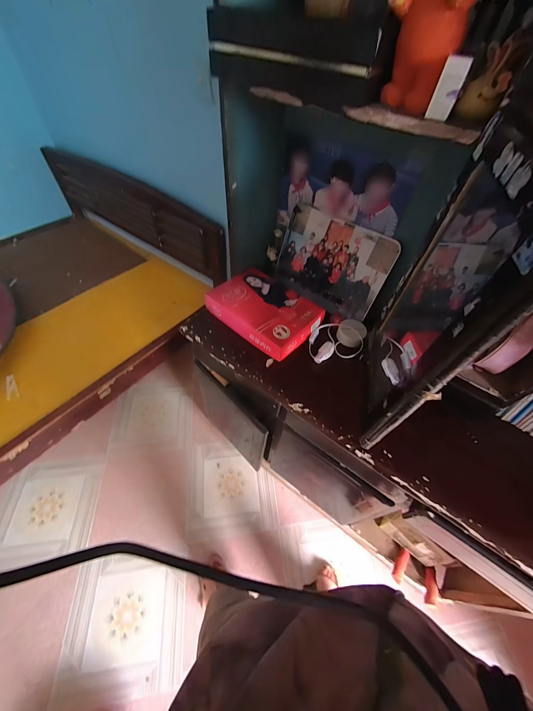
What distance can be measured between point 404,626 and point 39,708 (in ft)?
5.00

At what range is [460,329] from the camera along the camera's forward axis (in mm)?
307

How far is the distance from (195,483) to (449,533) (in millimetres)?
1098

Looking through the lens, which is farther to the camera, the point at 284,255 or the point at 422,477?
the point at 284,255

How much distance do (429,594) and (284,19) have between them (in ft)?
6.33

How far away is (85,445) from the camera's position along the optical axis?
4.579 ft

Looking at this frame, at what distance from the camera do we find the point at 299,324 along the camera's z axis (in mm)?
880

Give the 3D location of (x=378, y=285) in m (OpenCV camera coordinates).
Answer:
(0.372, -0.233, 0.882)

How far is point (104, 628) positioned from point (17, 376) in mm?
1102

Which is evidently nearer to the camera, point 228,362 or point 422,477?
point 422,477

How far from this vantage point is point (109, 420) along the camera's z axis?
1465mm

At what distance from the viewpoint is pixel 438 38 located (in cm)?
39.4

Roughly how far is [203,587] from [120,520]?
508 millimetres

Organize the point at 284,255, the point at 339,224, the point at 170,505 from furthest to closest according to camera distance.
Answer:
the point at 170,505
the point at 284,255
the point at 339,224

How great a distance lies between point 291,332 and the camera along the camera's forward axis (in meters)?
0.85

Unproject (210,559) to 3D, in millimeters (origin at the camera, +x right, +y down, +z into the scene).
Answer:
(-247, 897, 1172)

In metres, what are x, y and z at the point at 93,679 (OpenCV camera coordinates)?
(-0.635, 1.184, 0.974)

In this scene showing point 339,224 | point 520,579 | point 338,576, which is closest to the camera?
point 520,579

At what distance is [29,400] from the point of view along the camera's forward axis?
1202 millimetres

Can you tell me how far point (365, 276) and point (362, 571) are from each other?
1247mm

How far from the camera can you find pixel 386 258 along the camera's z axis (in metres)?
0.85

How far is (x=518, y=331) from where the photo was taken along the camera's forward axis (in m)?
0.61

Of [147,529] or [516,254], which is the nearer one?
[516,254]
